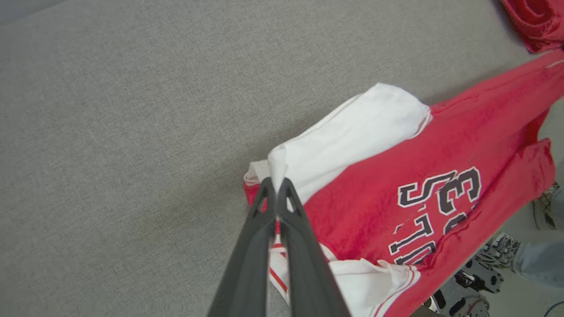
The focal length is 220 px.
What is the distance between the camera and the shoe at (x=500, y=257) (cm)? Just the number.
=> 52.6
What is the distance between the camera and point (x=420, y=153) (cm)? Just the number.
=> 24.9
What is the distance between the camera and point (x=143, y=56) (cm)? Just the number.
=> 19.6
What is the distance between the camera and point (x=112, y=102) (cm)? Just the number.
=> 18.6
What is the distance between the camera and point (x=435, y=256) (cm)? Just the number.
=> 24.2
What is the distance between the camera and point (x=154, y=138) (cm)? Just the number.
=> 18.9
